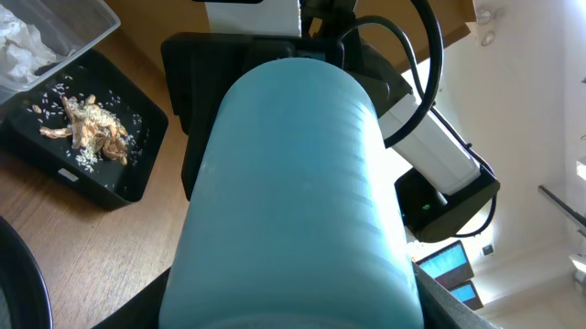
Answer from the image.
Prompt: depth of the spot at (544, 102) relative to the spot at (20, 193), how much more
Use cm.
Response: 276.0

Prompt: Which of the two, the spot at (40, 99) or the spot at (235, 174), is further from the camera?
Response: spot at (40, 99)

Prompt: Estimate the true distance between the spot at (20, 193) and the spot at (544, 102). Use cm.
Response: 410.9

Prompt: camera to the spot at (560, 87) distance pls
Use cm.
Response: 303.7

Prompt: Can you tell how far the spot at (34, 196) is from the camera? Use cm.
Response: 35.4

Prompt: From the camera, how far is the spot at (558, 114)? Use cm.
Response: 317.4

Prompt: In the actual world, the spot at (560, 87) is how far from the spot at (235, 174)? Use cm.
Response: 413.7

